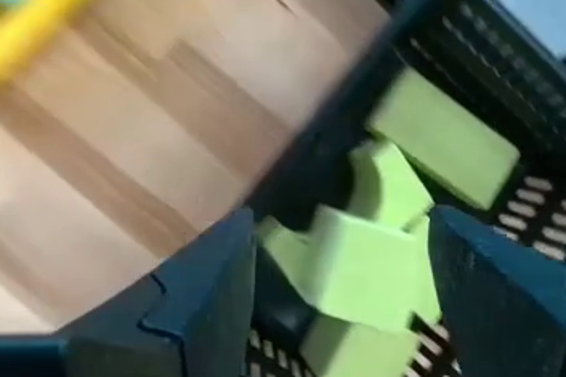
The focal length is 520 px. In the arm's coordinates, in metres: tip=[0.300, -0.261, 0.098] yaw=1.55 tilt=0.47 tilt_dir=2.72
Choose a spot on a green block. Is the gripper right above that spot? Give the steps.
Green block: pixel (361, 270)
Where the gripper would land: (273, 204)
Gap right in the picture ≈ 0.018 m
Gap up in the picture ≈ -0.018 m
Picture right, in the arm's axes = (cos(yaw), sin(yaw)) = (cos(1.55), sin(1.55)) = (0.021, 1.000)
Picture up, in the arm's axes = (-sin(yaw), cos(yaw)) = (-1.000, 0.021)
Move = gap right × picture right + gap up × picture up = 0.018 × (0.021, 1.000) + (-0.018) × (-1.000, 0.021) = (0.018, 0.018) m
Goal = tip + move = (0.300, -0.261) + (0.018, 0.018) = (0.318, -0.243) m
Distance to move = √(0.018² + 0.018²) = 0.025 m
Lined up (within 0.02 m)? 0.025 ≥ 0.02, so no
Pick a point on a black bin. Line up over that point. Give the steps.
Black bin: pixel (529, 113)
Where the gripper would land: (273, 204)
Gap right in the picture ≈ 0.101 m
Gap up in the picture ≈ 0.037 m
Picture right, in the arm's axes = (cos(yaw), sin(yaw)) = (cos(1.55), sin(1.55)) = (0.021, 1.000)
Picture up, in the arm's axes = (-sin(yaw), cos(yaw)) = (-1.000, 0.021)
Move = gap right × picture right + gap up × picture up = 0.101 × (0.021, 1.000) + 0.037 × (-1.000, 0.021) = (-0.035, 0.102) m
Goal = tip + move = (0.300, -0.261) + (-0.035, 0.102) = (0.265, -0.159) m
Distance to move = √((-0.035)² + 0.102²) = 0.108 m
Lined up before the move (within 0.02 m)? 0.108 ≥ 0.02, so no
